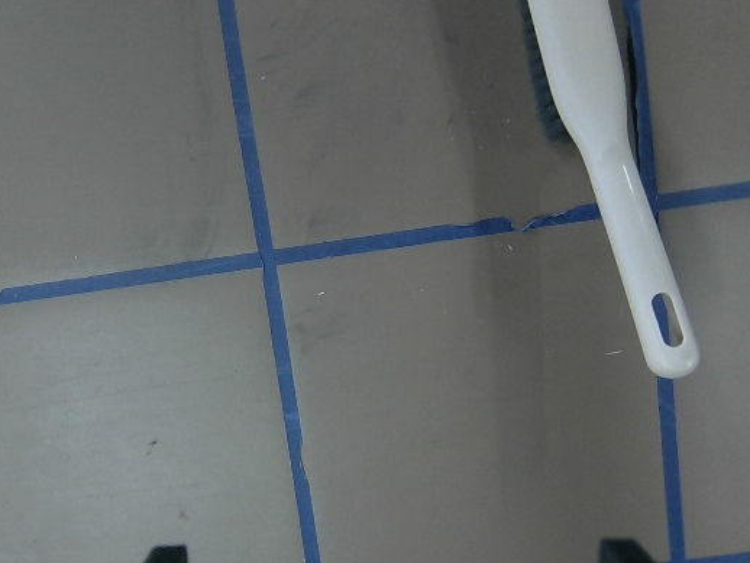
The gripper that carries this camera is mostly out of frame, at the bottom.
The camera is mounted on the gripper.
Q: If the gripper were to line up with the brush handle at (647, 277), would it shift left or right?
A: Pretty sure it's right.
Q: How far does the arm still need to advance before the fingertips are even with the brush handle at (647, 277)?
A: 0.181 metres from the fingertips.
